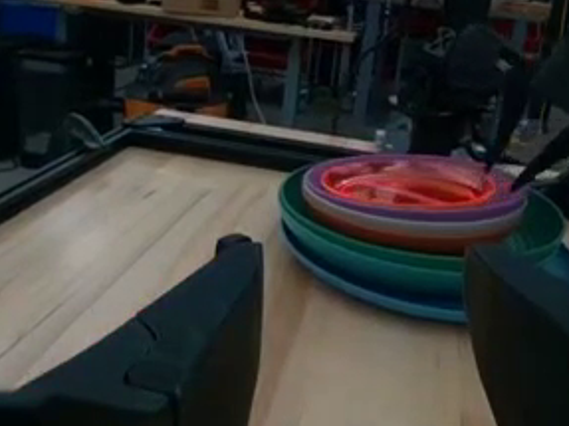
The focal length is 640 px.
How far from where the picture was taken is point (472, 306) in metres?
0.101

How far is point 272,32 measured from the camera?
2.459 meters

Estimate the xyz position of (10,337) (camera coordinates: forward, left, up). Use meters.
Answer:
(0.391, 0.160, -0.073)

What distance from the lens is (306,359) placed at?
40.7 centimetres

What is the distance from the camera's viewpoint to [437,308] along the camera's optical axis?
45.6 cm

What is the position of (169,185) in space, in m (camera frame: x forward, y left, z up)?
(0.640, 0.112, 0.028)

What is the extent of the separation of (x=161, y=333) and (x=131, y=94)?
108.08 inches

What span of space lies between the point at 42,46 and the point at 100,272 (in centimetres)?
239.4

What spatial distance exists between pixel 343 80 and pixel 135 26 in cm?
102.9

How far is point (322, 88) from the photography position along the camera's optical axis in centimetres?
306.4

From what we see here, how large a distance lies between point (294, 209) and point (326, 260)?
0.182 feet

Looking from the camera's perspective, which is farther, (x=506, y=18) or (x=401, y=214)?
(x=506, y=18)

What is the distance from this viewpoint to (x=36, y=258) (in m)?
0.479

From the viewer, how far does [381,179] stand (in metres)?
0.551

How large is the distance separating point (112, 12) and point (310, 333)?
2.384 metres

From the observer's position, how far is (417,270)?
465 millimetres

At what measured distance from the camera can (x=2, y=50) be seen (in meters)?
2.505

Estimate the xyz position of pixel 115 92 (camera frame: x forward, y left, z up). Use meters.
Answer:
(2.934, 0.764, 0.554)

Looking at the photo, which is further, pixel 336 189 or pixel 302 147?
pixel 302 147

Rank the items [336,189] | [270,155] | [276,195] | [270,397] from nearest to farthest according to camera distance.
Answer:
[270,397]
[336,189]
[276,195]
[270,155]

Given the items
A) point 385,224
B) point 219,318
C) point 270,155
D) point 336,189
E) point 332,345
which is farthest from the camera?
point 270,155

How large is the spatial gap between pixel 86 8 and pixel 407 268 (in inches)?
94.67

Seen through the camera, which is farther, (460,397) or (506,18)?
(506,18)
